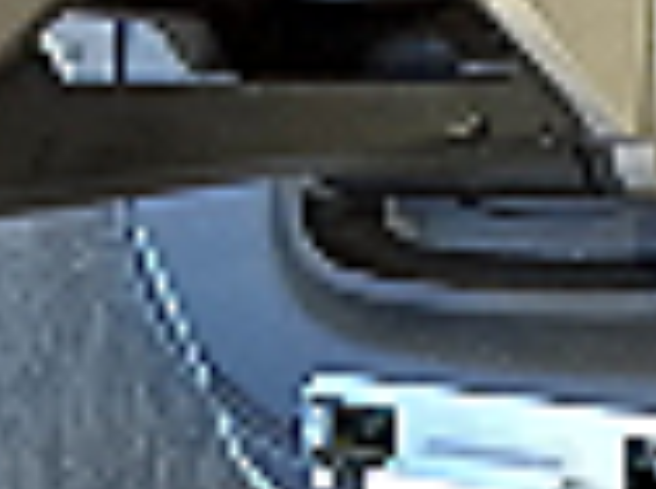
[request] How far back from pixel x=98, y=161 is pixel x=380, y=317 along the optical axis?
a. 31 centimetres
b. 7 centimetres
c. 15 centimetres
d. 63 centimetres
[reply] a
[request] how far is it pixel x=650, y=452 to pixel x=67, y=390
a. 43 centimetres
b. 86 centimetres
[reply] b
[request] Give me the range from the camera to pixel x=67, y=390.
a. 244 centimetres
b. 111 centimetres
[reply] b
